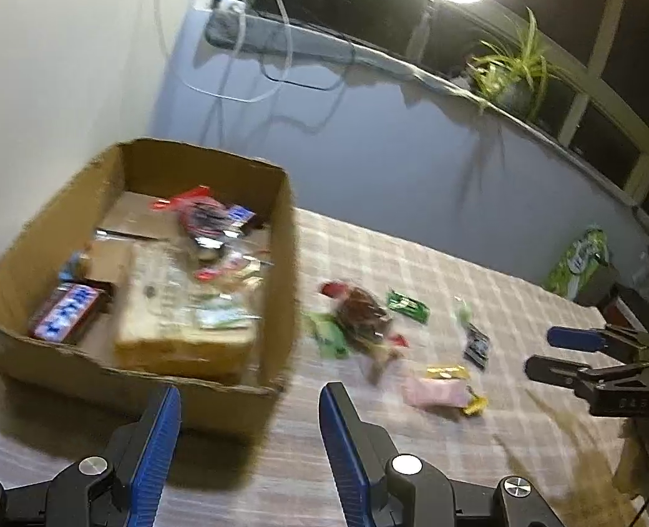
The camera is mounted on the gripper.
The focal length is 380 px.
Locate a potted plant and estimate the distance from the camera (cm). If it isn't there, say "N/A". [510, 65], 75.5 cm
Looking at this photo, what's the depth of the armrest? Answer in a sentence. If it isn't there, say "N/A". N/A
